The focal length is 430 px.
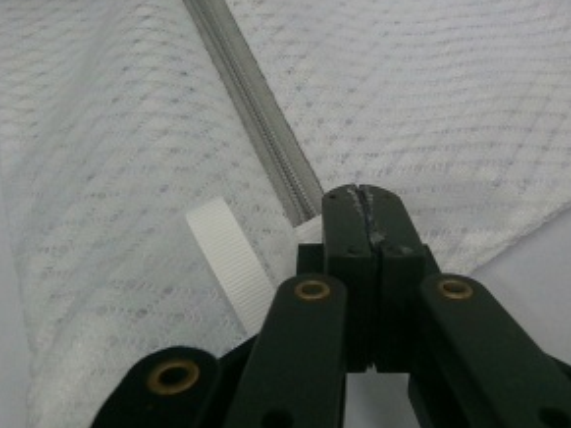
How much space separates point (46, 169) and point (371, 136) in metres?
0.091

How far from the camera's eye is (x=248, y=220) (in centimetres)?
10.1

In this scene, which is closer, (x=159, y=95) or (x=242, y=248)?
(x=242, y=248)

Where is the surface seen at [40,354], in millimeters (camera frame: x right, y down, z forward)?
(-52, 30, 97)

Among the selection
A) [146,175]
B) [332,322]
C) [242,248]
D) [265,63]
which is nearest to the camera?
[332,322]

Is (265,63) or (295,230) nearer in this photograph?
(295,230)

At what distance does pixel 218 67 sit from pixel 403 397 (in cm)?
11.1

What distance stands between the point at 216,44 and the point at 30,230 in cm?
8.2

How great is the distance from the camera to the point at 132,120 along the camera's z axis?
123 mm

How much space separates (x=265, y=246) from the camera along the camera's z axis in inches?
3.85

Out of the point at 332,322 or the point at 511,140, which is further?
the point at 511,140

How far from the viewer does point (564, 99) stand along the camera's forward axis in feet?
0.391

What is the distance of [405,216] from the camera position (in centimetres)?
8.1

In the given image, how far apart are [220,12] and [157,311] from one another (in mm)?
112

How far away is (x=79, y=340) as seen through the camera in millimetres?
93

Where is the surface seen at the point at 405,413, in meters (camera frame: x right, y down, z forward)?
(0.027, 0.045, 0.094)

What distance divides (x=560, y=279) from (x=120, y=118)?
0.410 ft

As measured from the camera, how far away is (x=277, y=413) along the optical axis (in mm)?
49

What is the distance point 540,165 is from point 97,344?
11.8cm

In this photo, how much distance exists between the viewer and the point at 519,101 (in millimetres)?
122

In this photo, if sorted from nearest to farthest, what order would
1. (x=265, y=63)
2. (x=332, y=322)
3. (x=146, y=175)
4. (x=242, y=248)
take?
1. (x=332, y=322)
2. (x=242, y=248)
3. (x=146, y=175)
4. (x=265, y=63)

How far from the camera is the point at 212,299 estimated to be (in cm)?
9.3

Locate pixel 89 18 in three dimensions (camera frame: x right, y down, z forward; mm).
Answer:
(-74, -75, 170)
